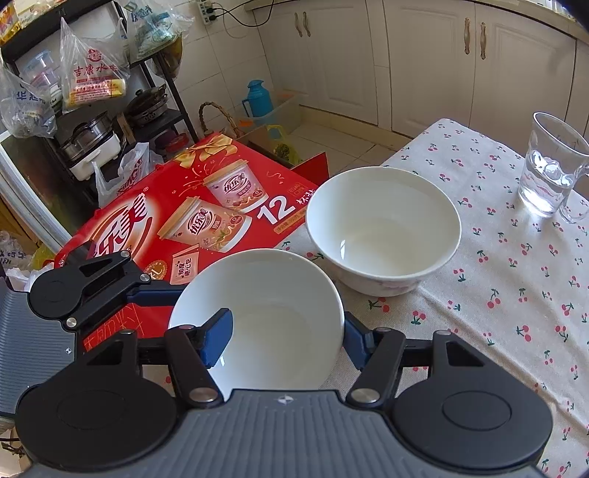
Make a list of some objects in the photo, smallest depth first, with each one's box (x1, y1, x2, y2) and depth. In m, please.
red cardboard box: [55, 134, 316, 350], 0.368 m
white cabinet: [384, 0, 476, 137], 0.678 m
metal cooking pot: [61, 112, 112, 161], 0.766 m
white plastic bag: [92, 143, 163, 208], 0.792 m
metal cooking pot: [124, 83, 167, 117], 0.975 m
metal cooking pot: [129, 95, 168, 126], 1.042 m
black metal shelf: [133, 108, 183, 142], 1.043 m
white cabinet: [259, 0, 378, 124], 1.088 m
blue thermos jug: [242, 80, 273, 117], 1.309 m
clear plastic bin: [237, 91, 301, 135], 1.419 m

